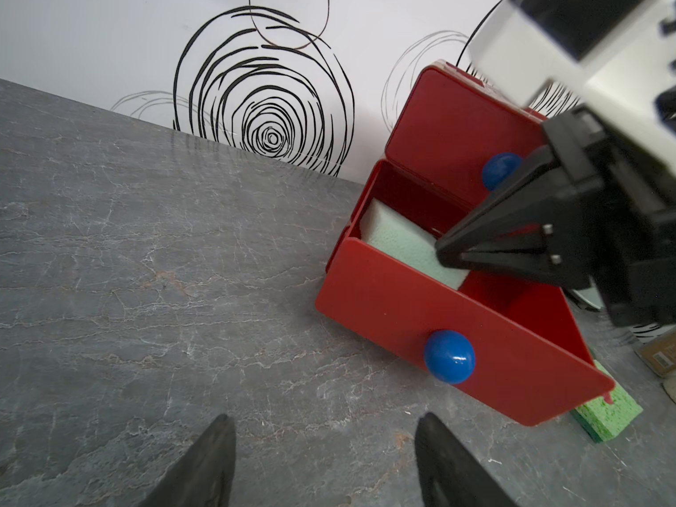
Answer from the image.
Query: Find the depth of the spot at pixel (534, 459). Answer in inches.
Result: 12.0 inches.
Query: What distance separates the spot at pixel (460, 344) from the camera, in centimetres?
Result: 18.7 centimetres.
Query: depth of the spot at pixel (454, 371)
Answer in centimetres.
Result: 18.2 centimetres.
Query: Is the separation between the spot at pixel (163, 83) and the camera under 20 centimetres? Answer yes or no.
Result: No.
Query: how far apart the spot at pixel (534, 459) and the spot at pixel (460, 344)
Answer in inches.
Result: 8.7 inches.
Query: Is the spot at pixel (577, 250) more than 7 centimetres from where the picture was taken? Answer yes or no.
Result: Yes.
